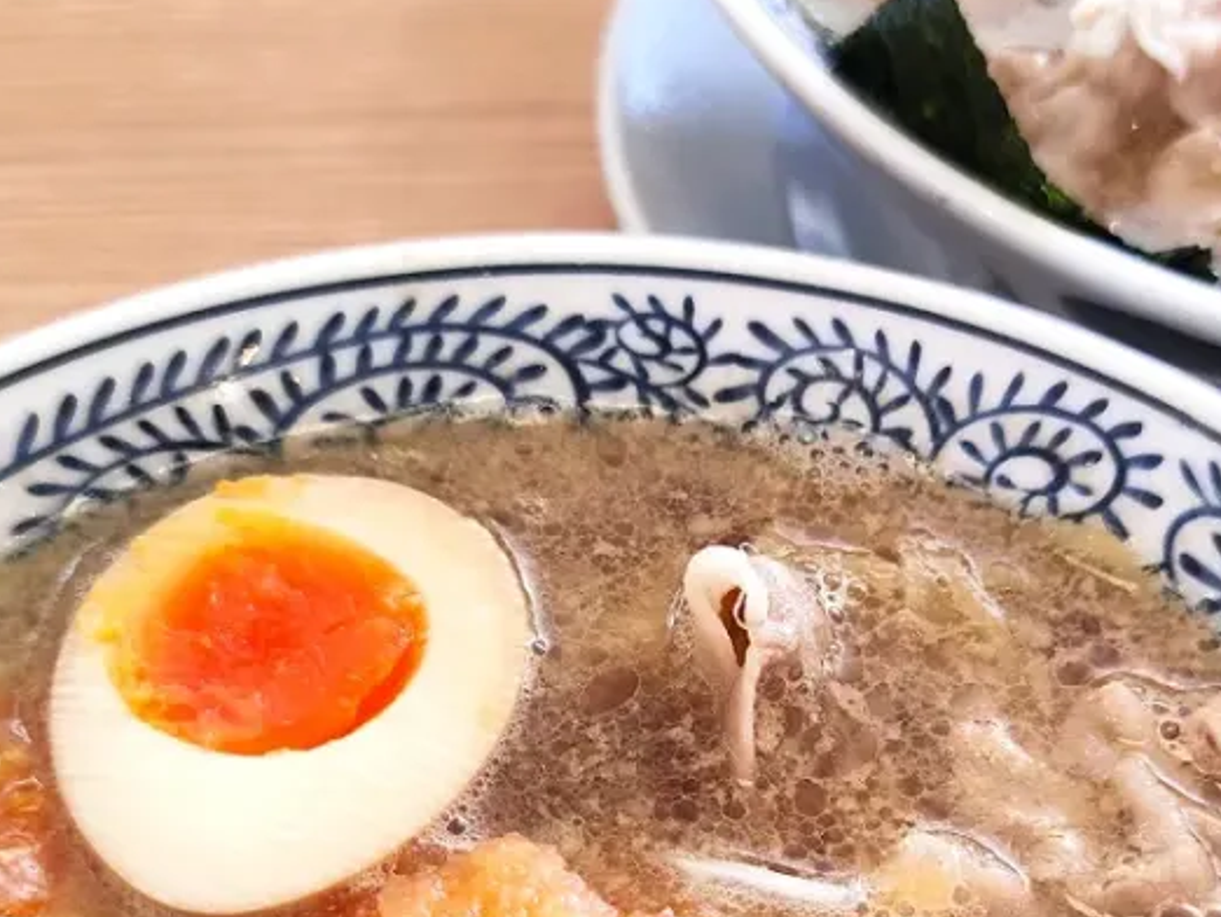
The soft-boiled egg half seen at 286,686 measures 39 mm across.
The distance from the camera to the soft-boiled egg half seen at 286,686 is 300 mm.
